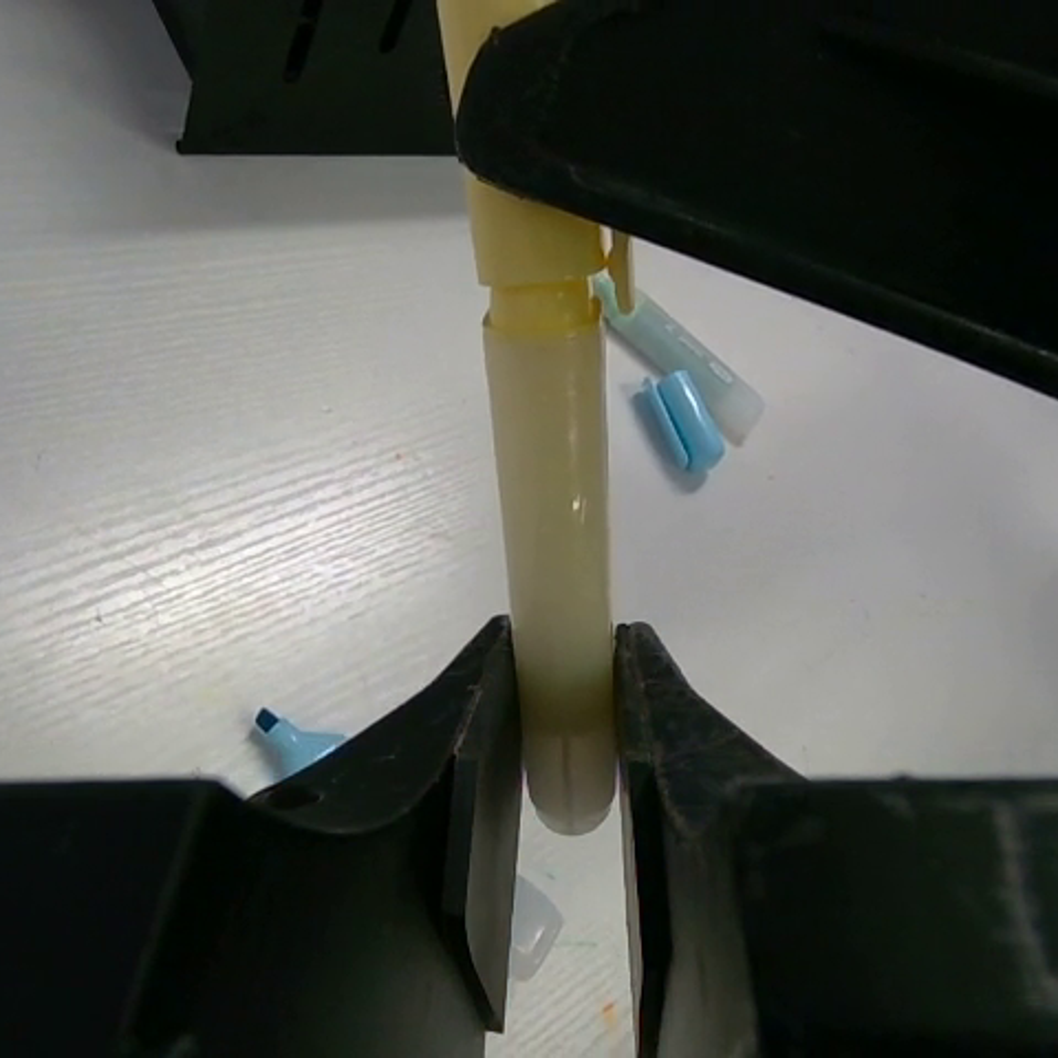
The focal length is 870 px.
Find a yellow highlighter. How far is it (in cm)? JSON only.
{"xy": [538, 254], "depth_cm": 9.3}
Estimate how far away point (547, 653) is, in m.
0.12
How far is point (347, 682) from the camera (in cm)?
25.4
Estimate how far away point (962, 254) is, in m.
0.08
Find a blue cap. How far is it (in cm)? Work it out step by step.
Location: (679, 419)
Endpoints: (660, 383), (706, 470)
Span in pixels = √((706 - 660)² + (470 - 383)²) = 98 px
Physical span ≈ 4.1 cm
Depth = focal length × physical span / span in pixels = 870 × 4.1 / 98 = 36.4 cm
